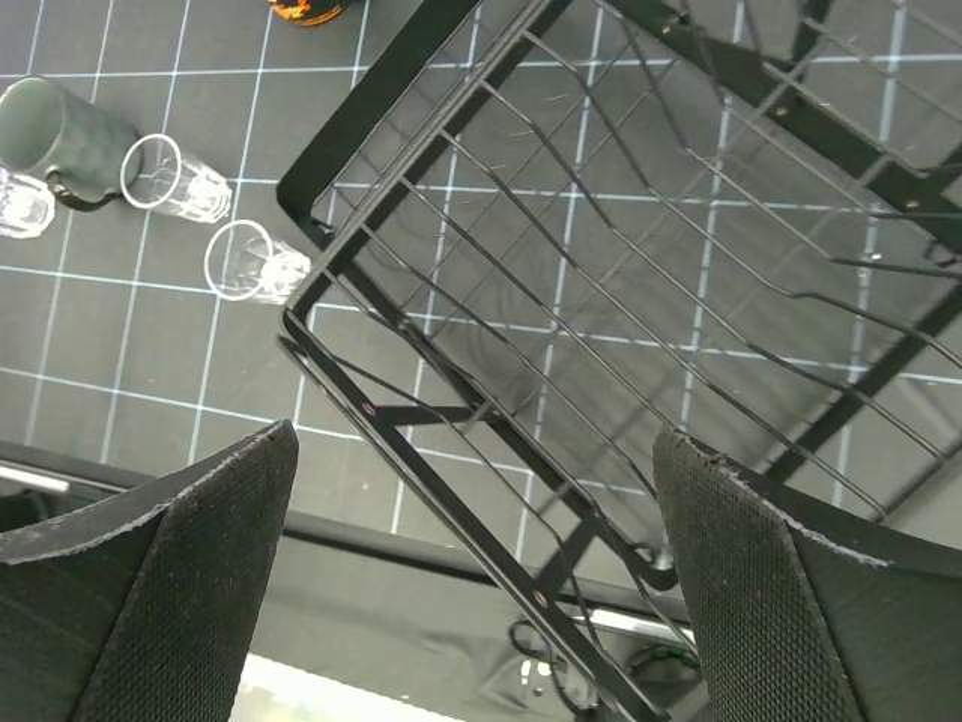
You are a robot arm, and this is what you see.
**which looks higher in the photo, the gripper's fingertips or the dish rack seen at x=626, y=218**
the dish rack seen at x=626, y=218

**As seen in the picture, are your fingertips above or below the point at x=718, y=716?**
above

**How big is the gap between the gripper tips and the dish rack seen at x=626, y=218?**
13.4 inches

